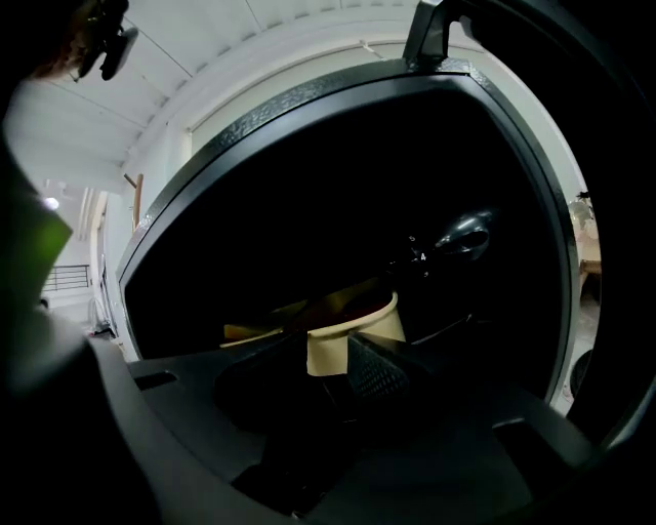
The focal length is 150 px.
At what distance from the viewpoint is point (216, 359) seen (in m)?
0.052

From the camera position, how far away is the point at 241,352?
0.059 m
